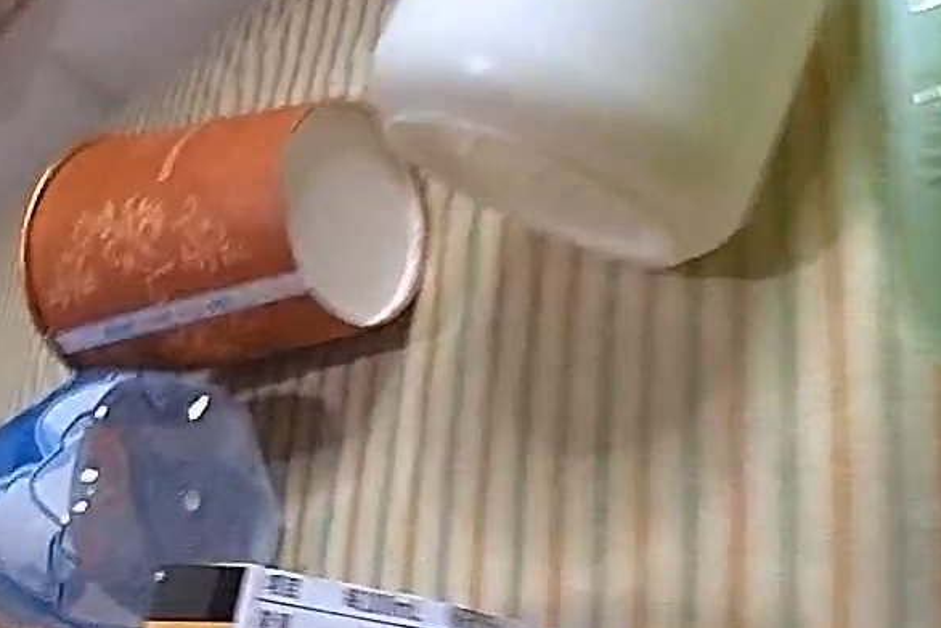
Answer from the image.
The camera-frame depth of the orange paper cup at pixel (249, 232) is 20 centimetres.
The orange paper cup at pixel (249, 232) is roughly 6 centimetres across.
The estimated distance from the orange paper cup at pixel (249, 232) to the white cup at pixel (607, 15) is 9 centimetres.
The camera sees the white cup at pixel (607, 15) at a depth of 13 centimetres.
